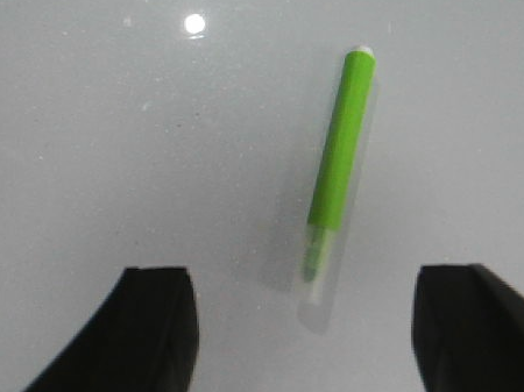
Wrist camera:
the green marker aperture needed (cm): 1.5
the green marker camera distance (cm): 28.0
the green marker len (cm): 12.4
